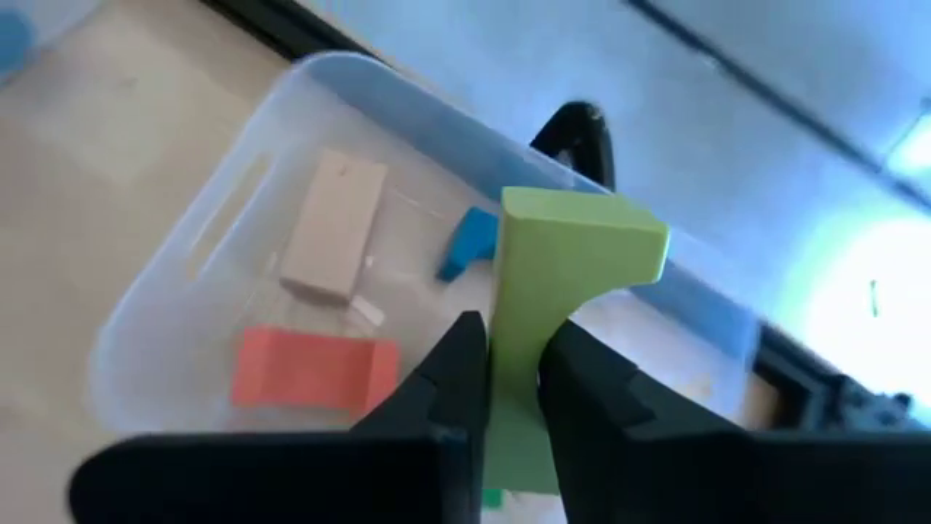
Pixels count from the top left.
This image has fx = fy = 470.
- Sweeping across the picture rightward, which of the yellow-green block at (575, 270) or the pale pink block at (332, 226) gets touched first?
- the pale pink block
- If things can only be pushed leftward in the camera's view, which of the pale pink block at (332, 226) or the yellow-green block at (575, 270) should be pushed to widen the gap between them?
- the pale pink block
